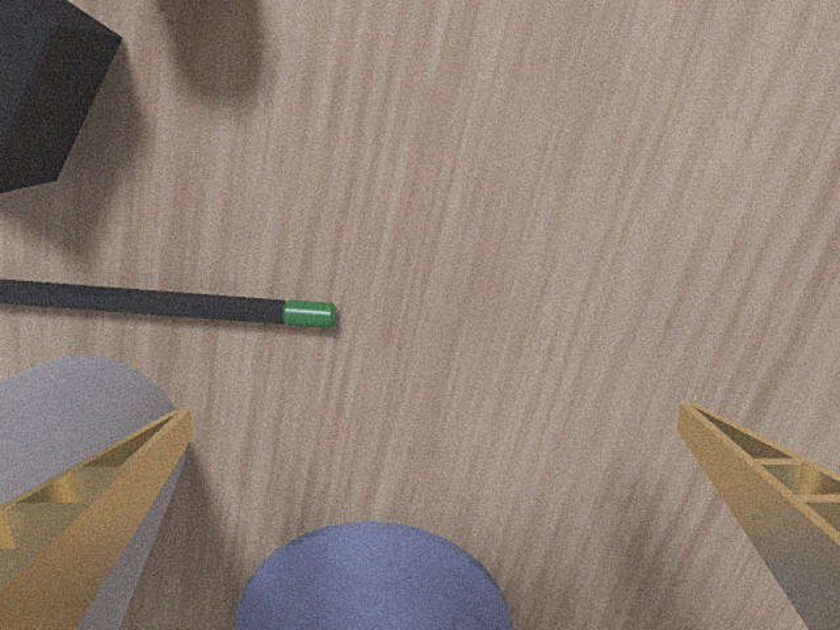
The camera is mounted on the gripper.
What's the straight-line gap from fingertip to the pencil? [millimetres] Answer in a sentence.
I estimate 89 mm.
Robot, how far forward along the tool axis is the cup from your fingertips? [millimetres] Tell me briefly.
Around 19 mm to go.
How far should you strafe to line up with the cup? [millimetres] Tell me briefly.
Estimate: 83 mm left.
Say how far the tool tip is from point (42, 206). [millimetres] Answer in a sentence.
The fingertips are 125 mm from point (42, 206).
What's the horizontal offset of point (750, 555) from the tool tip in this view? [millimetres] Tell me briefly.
From here, 105 mm right.
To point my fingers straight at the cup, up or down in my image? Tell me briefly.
Needs to go down.
